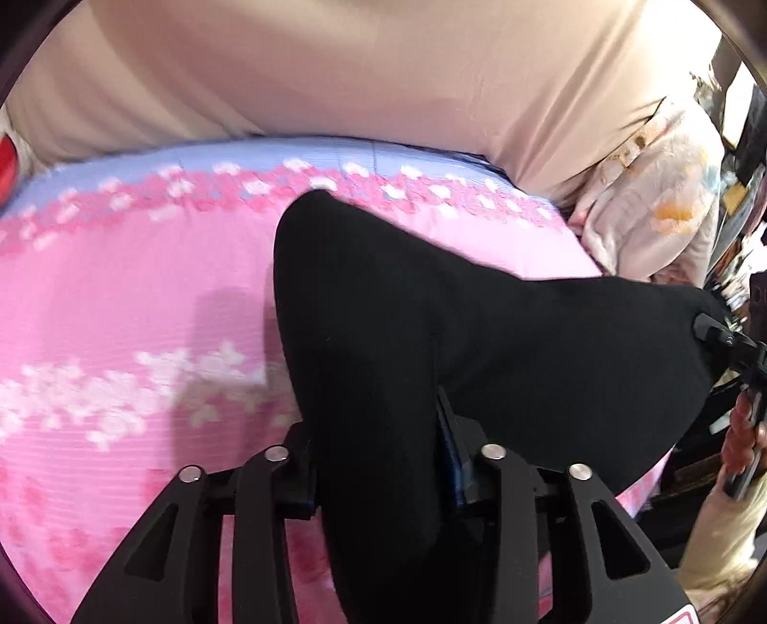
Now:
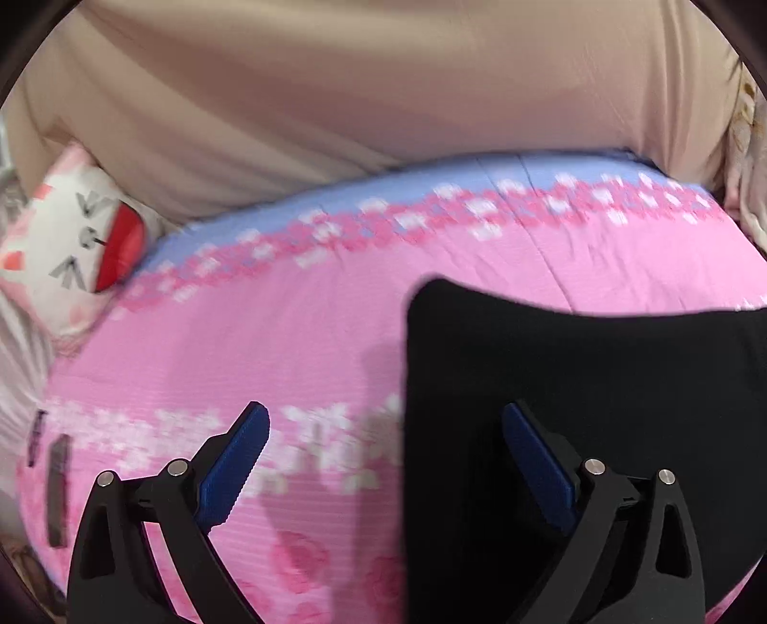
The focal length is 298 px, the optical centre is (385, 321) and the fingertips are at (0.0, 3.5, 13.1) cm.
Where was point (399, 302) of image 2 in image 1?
[237, 261]
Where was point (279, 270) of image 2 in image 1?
[133, 222]
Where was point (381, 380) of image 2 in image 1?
[215, 329]
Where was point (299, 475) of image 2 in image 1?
[154, 414]
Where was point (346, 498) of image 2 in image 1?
[193, 431]
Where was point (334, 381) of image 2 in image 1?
[177, 329]
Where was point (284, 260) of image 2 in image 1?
[139, 213]
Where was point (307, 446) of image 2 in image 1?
[158, 387]
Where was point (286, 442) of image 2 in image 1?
[139, 385]
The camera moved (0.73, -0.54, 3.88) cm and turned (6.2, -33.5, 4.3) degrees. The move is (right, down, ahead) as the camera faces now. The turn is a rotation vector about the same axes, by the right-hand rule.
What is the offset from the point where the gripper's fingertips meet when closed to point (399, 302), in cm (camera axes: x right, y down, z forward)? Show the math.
Match in image 1: (237, 261)
Lens distortion: too large to triangulate
Estimated depth: about 24.6 cm
Right of the camera = (x - centre x) * depth / focal length = (399 - 385) * 24.6 / 298 = 1.2 cm
Down from the camera = (y - centre y) * depth / focal length = (302 - 321) * 24.6 / 298 = -1.6 cm
From the fingertips = (right, down, depth) - fingertips = (1.2, -1.6, 24.6) - (0.0, 3.5, 13.1) = (1.2, -5.1, 11.5) cm
Would closing now pinch that exact spot? no
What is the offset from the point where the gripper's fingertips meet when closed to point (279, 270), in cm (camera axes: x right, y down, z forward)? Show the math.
Match in image 1: (133, 222)
Lens distortion: too large to triangulate
Estimated depth: about 31.8 cm
Right of the camera: about -11.9 cm
Down from the camera: about -5.8 cm
From the fingertips = (right, down, depth) - fingertips = (-11.9, -5.8, 31.8) - (0.0, 3.5, 13.1) = (-11.9, -9.3, 18.7) cm
Would closing now pinch that exact spot? no
